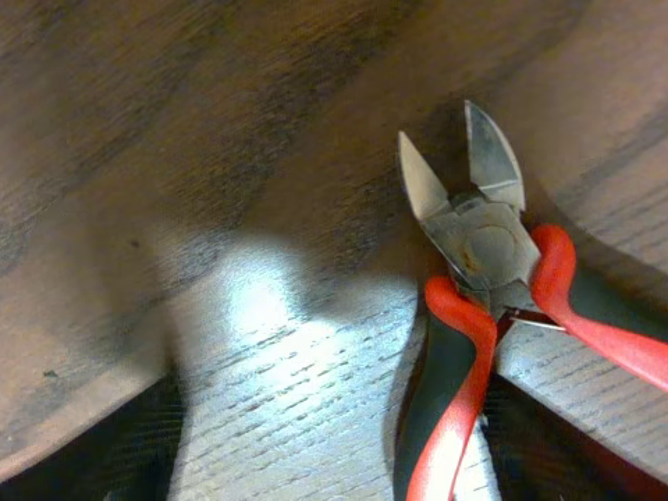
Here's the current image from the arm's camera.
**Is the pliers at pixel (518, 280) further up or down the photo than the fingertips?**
Up.

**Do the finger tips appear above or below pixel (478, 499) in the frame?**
Above.

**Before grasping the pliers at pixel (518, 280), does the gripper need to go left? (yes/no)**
No.

